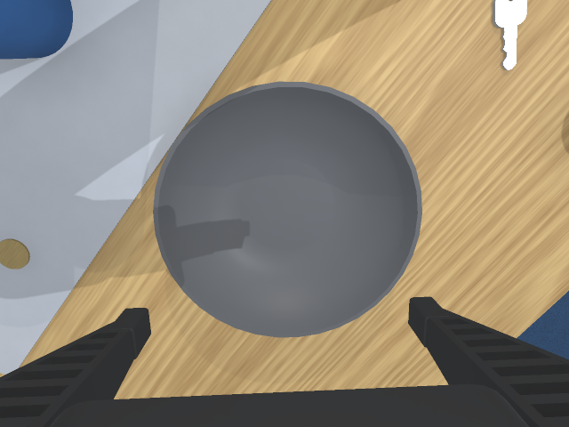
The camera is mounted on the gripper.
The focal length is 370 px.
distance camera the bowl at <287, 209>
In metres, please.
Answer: 0.273 metres
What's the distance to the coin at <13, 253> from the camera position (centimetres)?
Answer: 27.7 centimetres
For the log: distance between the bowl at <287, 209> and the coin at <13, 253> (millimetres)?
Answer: 210 millimetres
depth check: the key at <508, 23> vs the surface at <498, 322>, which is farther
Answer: The surface at <498, 322>
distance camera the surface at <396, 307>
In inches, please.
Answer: 12.0 inches
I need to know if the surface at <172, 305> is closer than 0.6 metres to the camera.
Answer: Yep
